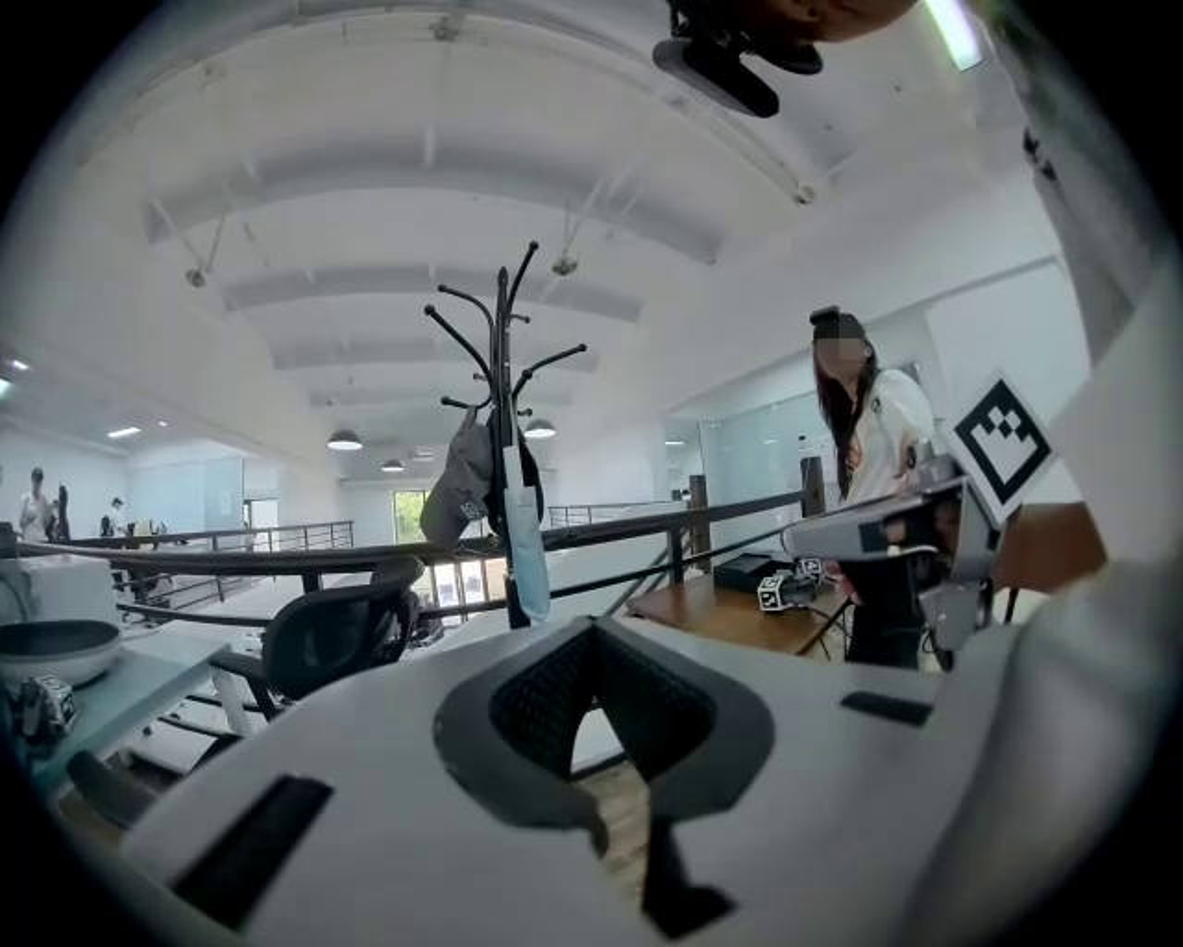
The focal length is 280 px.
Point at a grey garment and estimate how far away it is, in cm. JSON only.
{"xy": [453, 504], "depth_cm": 51.2}
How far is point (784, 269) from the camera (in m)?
2.005
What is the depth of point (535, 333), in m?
3.842
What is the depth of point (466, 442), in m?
0.533
